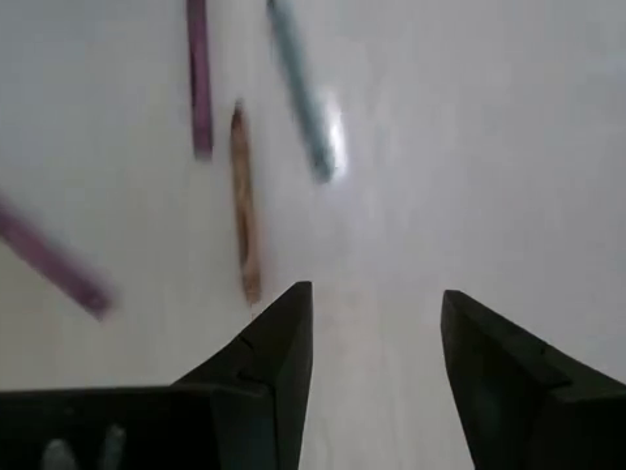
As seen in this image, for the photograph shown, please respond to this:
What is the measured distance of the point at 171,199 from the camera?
20.4 cm

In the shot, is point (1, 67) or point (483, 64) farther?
point (483, 64)

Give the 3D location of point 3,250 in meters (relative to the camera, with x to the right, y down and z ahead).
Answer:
(-0.136, 0.007, 0.194)

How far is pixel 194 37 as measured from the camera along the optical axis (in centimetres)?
19.8

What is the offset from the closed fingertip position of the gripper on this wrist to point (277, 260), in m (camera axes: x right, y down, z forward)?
(-0.035, -0.007, 0.108)

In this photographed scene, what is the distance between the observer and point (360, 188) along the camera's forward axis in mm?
220

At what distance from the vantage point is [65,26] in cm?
18.9

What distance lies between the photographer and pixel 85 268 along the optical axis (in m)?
0.200

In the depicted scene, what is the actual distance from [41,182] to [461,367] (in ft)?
0.627

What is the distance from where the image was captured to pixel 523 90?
0.231m

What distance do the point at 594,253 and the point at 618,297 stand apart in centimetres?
3.6

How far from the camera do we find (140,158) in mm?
200

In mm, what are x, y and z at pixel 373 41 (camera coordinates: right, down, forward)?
(31, -98, 213)

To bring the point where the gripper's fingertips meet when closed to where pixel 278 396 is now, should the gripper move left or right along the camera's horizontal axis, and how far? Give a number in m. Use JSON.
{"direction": "left", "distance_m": 0.023}

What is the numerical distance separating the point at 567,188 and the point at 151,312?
240mm

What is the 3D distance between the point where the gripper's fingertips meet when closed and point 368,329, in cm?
12.5

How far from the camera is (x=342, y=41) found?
0.690ft

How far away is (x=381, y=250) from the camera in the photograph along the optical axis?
22.5cm

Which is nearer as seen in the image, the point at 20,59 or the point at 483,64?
the point at 20,59

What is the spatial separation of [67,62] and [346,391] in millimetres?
207

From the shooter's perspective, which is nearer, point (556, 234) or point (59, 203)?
point (59, 203)

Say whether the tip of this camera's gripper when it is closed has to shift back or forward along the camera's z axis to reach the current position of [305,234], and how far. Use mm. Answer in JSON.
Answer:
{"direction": "forward", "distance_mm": 109}

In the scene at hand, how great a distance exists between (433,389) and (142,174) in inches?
7.57

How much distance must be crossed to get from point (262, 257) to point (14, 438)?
0.578ft

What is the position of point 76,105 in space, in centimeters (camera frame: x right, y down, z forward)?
(-10.4, -5.7, 19.3)
